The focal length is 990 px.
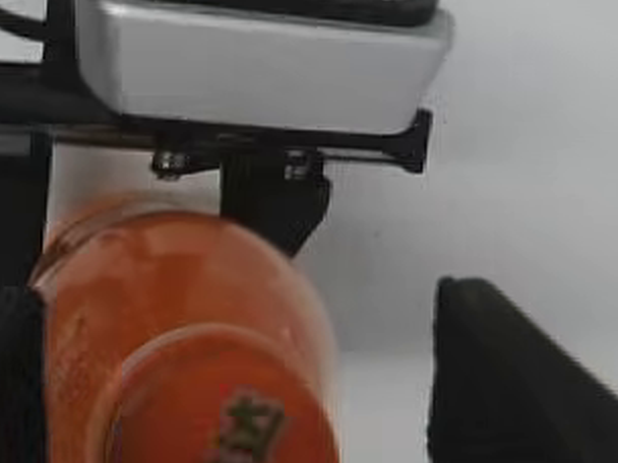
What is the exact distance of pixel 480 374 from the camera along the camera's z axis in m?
0.102

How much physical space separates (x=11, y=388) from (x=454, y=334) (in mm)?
47

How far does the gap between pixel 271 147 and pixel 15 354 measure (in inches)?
8.89

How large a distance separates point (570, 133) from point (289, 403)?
12.66 inches

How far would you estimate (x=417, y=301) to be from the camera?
0.436 m

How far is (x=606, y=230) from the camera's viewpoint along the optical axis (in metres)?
0.454

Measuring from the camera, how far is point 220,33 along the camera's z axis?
0.726 ft

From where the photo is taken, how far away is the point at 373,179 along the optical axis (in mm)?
429

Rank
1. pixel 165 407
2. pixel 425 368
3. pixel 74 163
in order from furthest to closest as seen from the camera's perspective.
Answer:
1. pixel 425 368
2. pixel 74 163
3. pixel 165 407

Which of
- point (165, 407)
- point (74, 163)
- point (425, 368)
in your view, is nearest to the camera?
point (165, 407)

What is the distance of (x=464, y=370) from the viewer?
0.354 ft

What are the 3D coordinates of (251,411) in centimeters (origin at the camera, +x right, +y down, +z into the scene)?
(-0.9, 2.7, 15.4)

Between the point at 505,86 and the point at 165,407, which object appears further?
the point at 505,86

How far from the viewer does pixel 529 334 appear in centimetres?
10.5

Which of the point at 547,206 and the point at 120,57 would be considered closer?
the point at 120,57

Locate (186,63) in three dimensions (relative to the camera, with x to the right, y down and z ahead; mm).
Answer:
(-28, -39, 227)

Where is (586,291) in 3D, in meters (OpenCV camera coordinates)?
(0.122, 0.026, 0.454)

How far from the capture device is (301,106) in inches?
9.48

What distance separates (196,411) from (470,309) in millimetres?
58

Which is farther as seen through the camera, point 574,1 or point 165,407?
point 574,1

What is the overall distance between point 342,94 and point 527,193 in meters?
0.222

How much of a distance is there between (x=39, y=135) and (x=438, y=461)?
234mm

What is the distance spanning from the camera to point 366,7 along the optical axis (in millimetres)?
231
